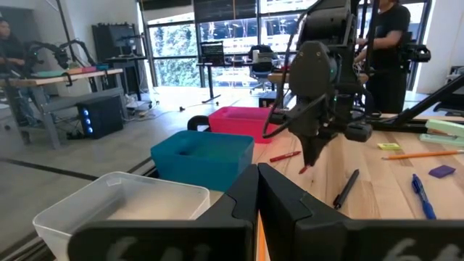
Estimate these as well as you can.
- A person stands opposite the camera, facing it. Is 'reach left from the red crayon located at (288, 155)' the right advice for getting the blue pen located at (417, 188)?
- Yes.
- To keep a tool well away from the red crayon located at (288, 155), on which side of the blue pen located at (417, 188) should it wait, right or left in the image?
- Right.
